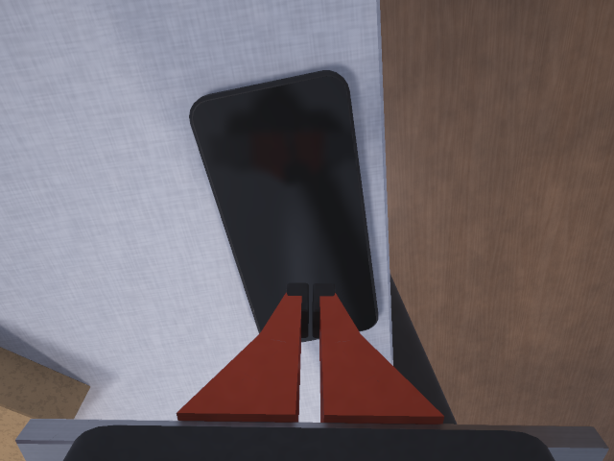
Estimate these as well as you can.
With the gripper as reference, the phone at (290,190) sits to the left.
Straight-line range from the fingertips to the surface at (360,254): 0.08 m.
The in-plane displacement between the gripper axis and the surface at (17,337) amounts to 0.18 m left and 0.08 m down.
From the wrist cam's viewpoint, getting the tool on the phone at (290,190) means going up.
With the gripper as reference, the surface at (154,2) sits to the left.
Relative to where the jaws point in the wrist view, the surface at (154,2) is 0.10 m up.
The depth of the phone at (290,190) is 0.20 m.
